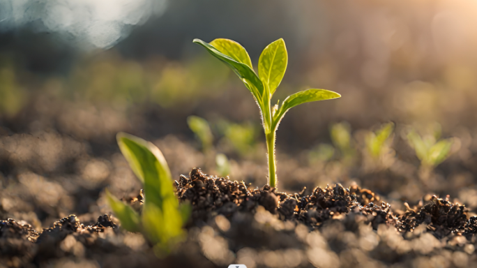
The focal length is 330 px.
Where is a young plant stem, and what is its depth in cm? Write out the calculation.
Pixel: (271, 158)
Endpoints: (270, 132), (273, 187)
Span in the image = √((273 − 270)² + (187 − 132)²) = 55 px
True span ≈ 2.4 cm
Distance from the camera = focal length × true span / span in the image = 330 × 2.4 / 55 = 14.4 cm
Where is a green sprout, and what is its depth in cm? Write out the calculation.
Pixel: (265, 86)
Endpoints: (230, 40), (276, 181)
Span in the image = √((276 − 230)² + (181 − 40)²) = 148 px
True span ≈ 6.3 cm
Distance from the camera = focal length × true span / span in the image = 330 × 6.3 / 148 = 14.0 cm
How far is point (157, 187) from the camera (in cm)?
10.4
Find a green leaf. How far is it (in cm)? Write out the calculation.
Pixel: (148, 169)
Endpoints: (123, 132), (176, 209)
Span in the image = √((176 − 123)² + (209 − 132)²) = 93 px
True span ≈ 2.8 cm
Distance from the camera = focal length × true span / span in the image = 330 × 2.8 / 93 = 9.9 cm
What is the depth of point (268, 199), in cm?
12.5
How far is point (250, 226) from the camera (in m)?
0.12
